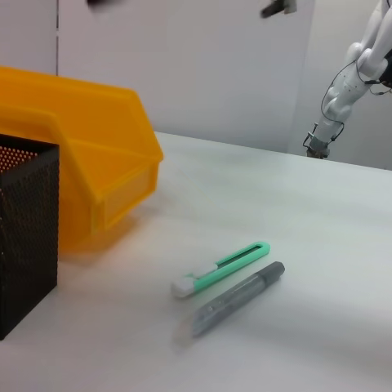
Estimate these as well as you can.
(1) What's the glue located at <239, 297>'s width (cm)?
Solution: Maybe 1.6 centimetres.
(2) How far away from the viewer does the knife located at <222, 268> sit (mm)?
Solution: Maybe 402 millimetres.
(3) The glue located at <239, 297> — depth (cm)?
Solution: It's about 36.8 centimetres away.
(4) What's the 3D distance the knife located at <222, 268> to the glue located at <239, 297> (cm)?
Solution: 4.0 centimetres
